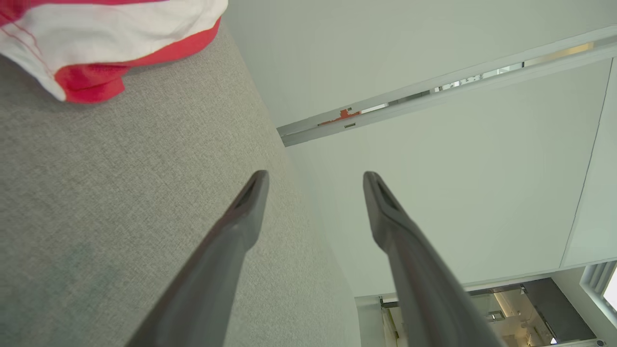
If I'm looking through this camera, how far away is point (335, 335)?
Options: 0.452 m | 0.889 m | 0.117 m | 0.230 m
0.452 m
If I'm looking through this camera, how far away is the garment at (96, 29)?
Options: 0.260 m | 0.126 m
0.126 m
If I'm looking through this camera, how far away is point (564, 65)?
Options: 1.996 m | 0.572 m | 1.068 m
0.572 m
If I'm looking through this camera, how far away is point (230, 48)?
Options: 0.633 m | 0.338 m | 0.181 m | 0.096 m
0.338 m
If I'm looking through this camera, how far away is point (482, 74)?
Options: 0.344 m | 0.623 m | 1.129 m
0.623 m
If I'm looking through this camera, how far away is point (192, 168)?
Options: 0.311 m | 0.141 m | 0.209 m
0.209 m
